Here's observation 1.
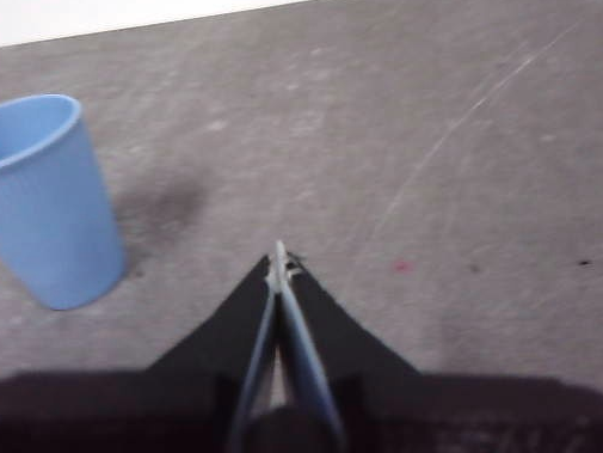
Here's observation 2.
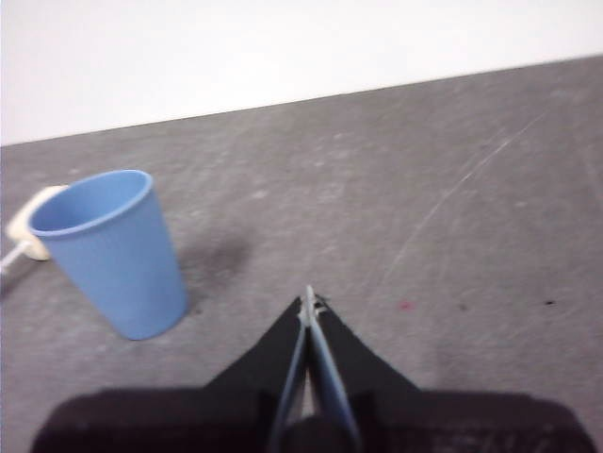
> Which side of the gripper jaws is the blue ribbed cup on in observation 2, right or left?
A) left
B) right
A
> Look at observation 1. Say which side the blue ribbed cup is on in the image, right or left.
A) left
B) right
A
